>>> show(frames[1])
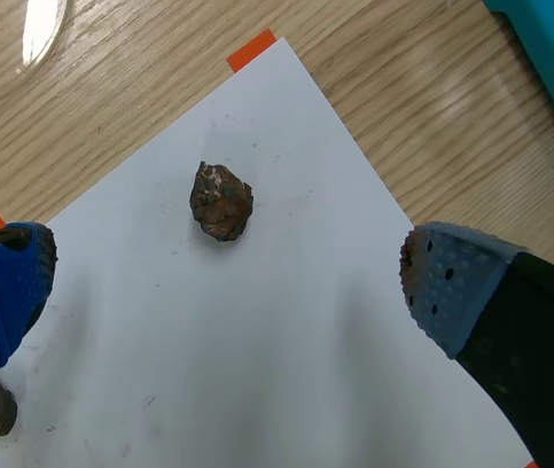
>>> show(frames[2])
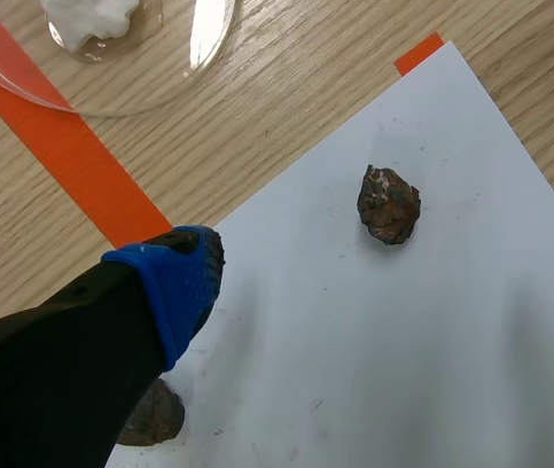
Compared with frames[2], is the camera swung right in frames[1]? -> yes
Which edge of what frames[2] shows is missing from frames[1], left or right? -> left
